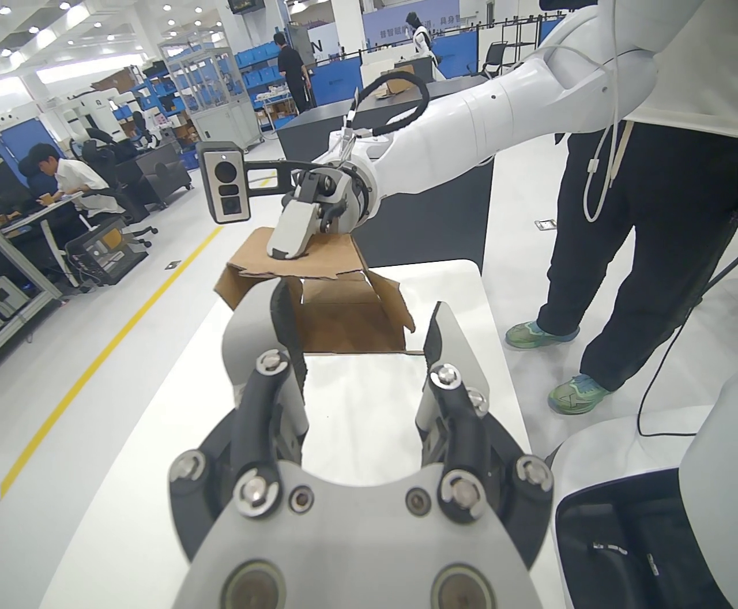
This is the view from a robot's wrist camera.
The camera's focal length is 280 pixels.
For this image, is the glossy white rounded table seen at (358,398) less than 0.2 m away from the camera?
No
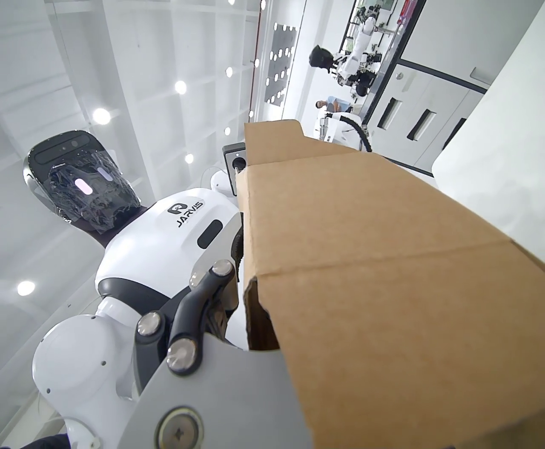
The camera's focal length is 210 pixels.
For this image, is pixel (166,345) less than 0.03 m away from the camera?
No
